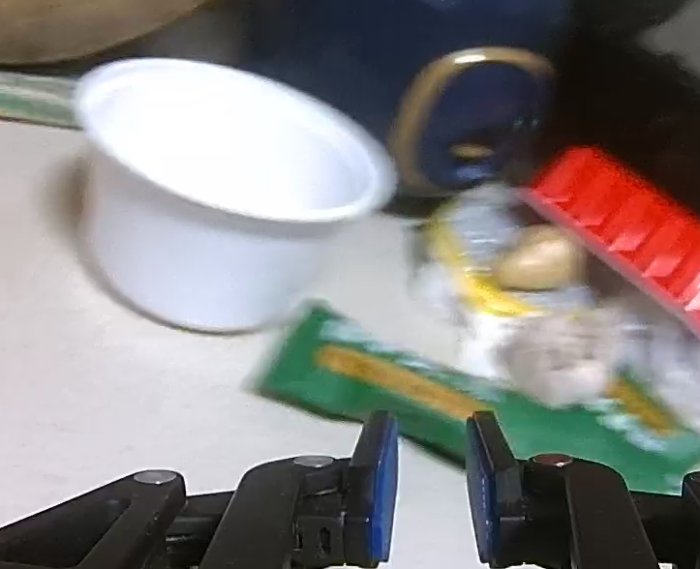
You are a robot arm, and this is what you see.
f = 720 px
Query: Estimate depth: the spot at [692, 423].
1) 38.4 centimetres
2) 61.8 centimetres
3) 160.3 centimetres
4) 99.6 centimetres
Result: 1) 38.4 centimetres
Query: Tell me the distance from the viewpoint to the spot at [240, 349].
1) 32.5 centimetres
2) 20.6 centimetres
3) 51.1 centimetres
4) 13.1 centimetres
Result: 1) 32.5 centimetres
Query: Could you estimate how far the spot at [293, 30] is from the camera?
1) 42.8 centimetres
2) 22.2 centimetres
3) 82.4 centimetres
4) 158.9 centimetres
Result: 1) 42.8 centimetres
Query: How far away does the spot at [521, 374] sit from the point where this was shot?
1) 13.8 centimetres
2) 36.7 centimetres
3) 22.5 centimetres
Result: 2) 36.7 centimetres
Query: How much is the distance from the spot at [692, 423] to the spot at [521, 374]?
1) 11.7 centimetres
2) 25.0 centimetres
Result: 1) 11.7 centimetres
Query: Not the pixel distance, the real one: how far is the spot at [71, 400] from the spot at [15, 243]?
1) 10.3 centimetres
2) 6.0 centimetres
Result: 1) 10.3 centimetres
Query: Verify: the spot at [71, 400] has smaller depth from the camera than the spot at [15, 243].
1) No
2) Yes
Result: 2) Yes
Query: From where this photo was taken, how far away is the spot at [414, 505]?
1) 17.3 centimetres
2) 28.2 centimetres
Result: 2) 28.2 centimetres
